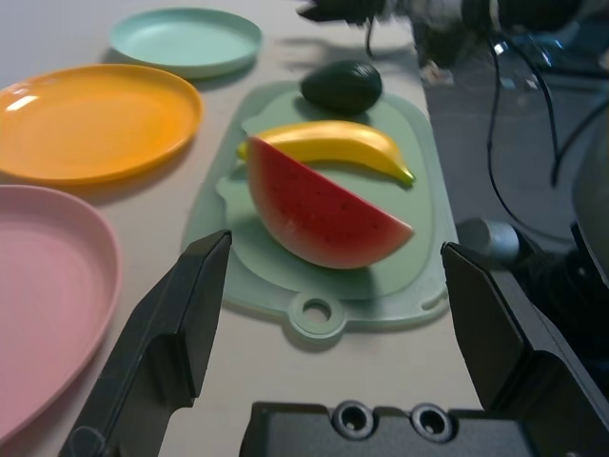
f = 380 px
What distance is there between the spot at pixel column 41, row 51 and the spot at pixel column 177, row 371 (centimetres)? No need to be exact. 55 cm
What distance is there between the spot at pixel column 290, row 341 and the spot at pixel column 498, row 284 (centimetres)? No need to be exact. 17 cm
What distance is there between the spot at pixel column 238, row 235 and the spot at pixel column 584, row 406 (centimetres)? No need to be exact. 26 cm
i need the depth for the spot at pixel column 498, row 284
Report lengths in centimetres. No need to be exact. Its depth is about 10 cm.
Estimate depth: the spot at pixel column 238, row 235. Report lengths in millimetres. It's 301 mm away.
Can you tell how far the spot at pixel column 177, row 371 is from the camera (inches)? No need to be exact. Maybe 3 in.
